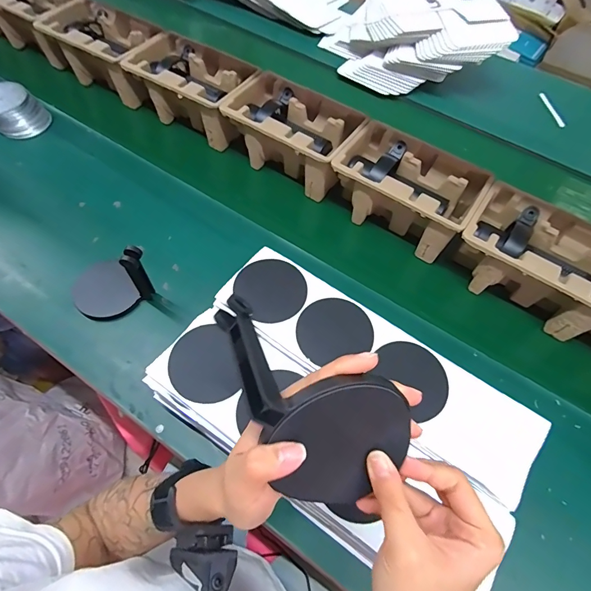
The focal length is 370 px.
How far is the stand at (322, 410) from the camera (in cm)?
24.0
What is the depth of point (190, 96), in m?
0.67
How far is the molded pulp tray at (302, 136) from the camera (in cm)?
68.2
